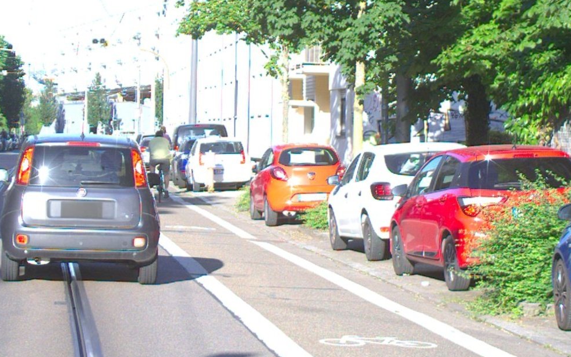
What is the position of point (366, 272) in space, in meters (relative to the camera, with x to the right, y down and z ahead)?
(0.96, 1.12, 23.89)

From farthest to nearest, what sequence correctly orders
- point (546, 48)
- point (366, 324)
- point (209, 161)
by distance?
point (209, 161) → point (546, 48) → point (366, 324)

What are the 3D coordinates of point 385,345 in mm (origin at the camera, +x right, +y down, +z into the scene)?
(756, 1254, 15144)

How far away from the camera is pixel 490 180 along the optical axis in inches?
831

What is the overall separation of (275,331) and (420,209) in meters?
7.68

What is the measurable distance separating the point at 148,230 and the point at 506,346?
5.00m

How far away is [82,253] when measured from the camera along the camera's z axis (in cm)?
1923

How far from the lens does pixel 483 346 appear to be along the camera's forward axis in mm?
15386

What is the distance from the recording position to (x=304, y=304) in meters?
18.7

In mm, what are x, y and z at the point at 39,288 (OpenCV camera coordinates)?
(-2372, 1055, 19183)

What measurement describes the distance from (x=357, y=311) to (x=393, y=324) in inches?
51.0

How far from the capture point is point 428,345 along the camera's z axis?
602 inches

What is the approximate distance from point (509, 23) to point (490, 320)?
688 inches

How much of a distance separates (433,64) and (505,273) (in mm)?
19437

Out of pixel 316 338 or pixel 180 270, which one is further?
pixel 180 270

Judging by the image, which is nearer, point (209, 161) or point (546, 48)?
point (546, 48)

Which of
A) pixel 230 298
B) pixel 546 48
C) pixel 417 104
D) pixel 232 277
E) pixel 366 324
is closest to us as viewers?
pixel 366 324

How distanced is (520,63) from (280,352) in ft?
72.2

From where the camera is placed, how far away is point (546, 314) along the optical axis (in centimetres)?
1805

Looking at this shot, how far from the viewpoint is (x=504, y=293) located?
742 inches

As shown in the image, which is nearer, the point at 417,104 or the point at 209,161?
the point at 417,104

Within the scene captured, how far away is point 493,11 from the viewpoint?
35.1m

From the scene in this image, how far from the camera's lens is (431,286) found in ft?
71.3
